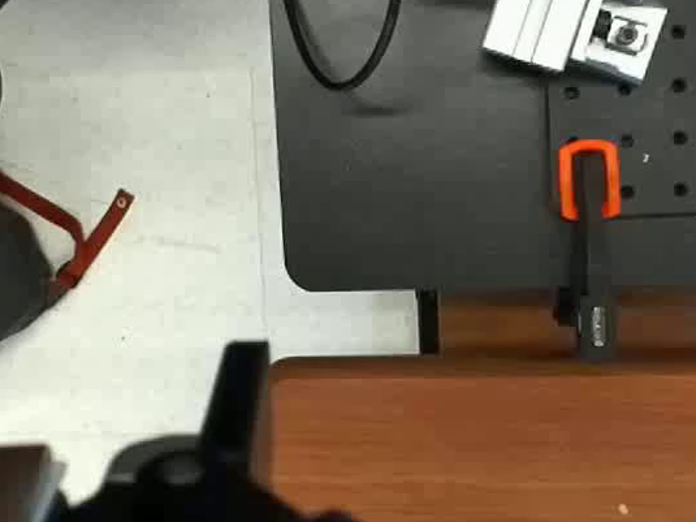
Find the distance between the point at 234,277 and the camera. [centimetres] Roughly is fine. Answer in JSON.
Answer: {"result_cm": 134}
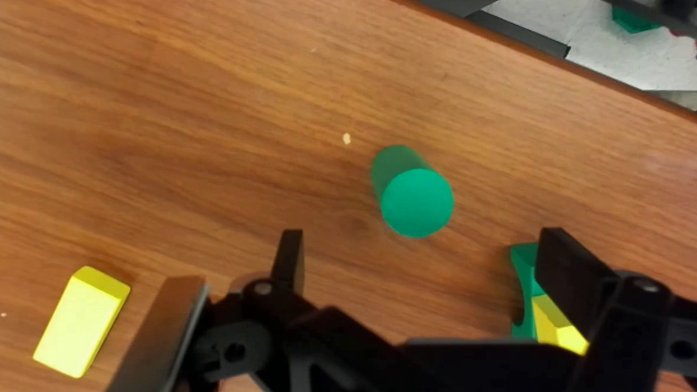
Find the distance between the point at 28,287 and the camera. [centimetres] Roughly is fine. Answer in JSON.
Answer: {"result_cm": 25}
